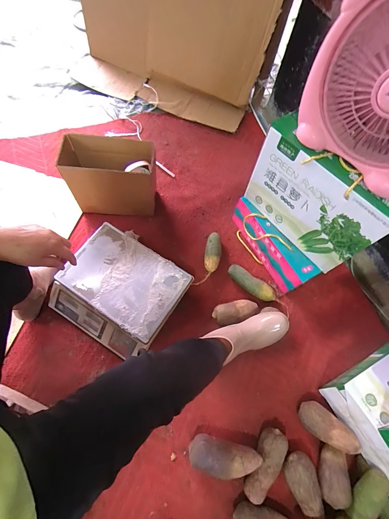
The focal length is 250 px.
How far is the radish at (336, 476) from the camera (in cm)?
61.7
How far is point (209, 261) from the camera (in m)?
0.824
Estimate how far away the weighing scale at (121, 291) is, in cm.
76.2
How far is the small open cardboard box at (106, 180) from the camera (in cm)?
84.1
